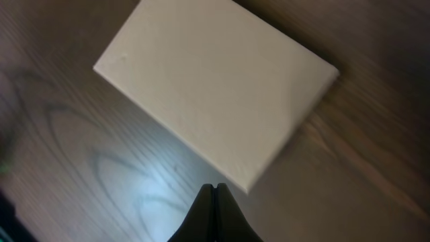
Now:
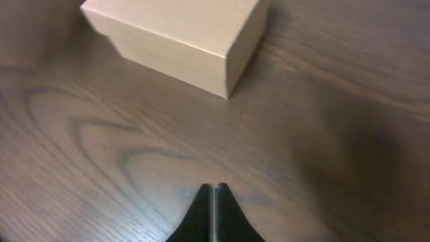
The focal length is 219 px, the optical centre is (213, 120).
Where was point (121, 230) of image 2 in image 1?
out of view
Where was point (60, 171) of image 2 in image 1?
[82, 198]
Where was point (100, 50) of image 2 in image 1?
hidden
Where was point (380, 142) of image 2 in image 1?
out of view
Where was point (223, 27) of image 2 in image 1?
[252, 149]
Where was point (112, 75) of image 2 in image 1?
[130, 107]
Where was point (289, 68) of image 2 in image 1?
[322, 144]
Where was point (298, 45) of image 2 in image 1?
[343, 116]
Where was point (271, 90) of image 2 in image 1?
[294, 167]
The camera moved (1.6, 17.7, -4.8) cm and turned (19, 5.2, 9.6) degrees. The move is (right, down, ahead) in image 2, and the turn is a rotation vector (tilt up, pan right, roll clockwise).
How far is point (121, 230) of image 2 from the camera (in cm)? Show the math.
Match in image 1: out of view, so can't triangulate
Estimated depth: about 25.9 cm
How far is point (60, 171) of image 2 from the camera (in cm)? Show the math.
Match in image 1: (82, 198)
Lens distortion: small
With the camera's turn undone = (82, 198) rotated by (-19, -5.2, -9.6) degrees = (44, 337)
Disparity in y = 337 - 171 = 166 px
Pixels from centre = 337 - 120 = 217 px
Depth = (focal length * move down - pixels from centre * move ahead) / disparity = (219 * 17.7 - 217 * (-4.8)) / 166 = (3876.3 - (-1041.6)) / 166 = 4917.9 / 166 = 29.6 cm
